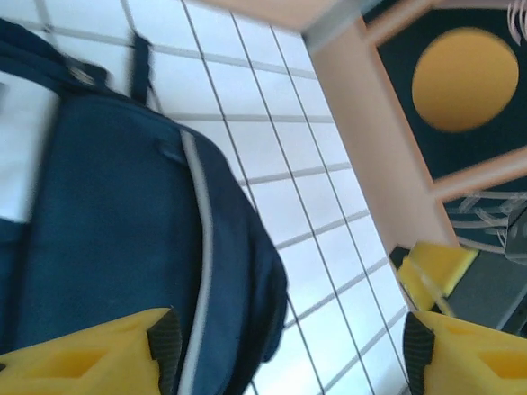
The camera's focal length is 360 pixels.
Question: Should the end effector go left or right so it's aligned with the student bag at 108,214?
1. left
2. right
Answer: 1

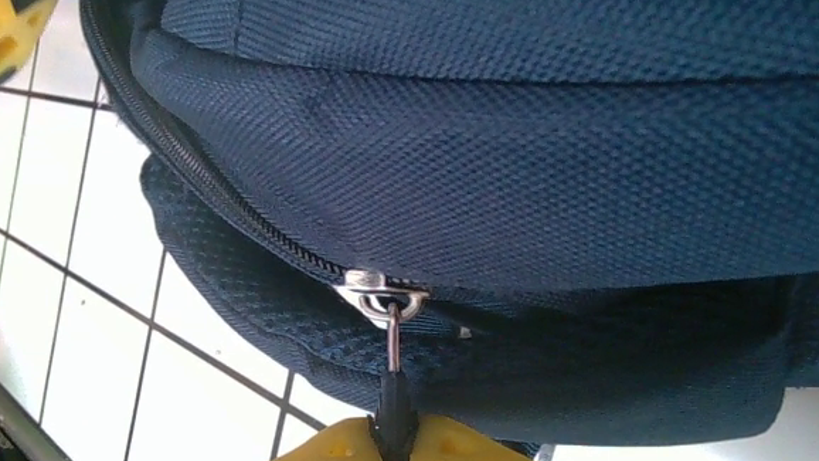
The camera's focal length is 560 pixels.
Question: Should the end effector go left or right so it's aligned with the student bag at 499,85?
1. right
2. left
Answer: 1

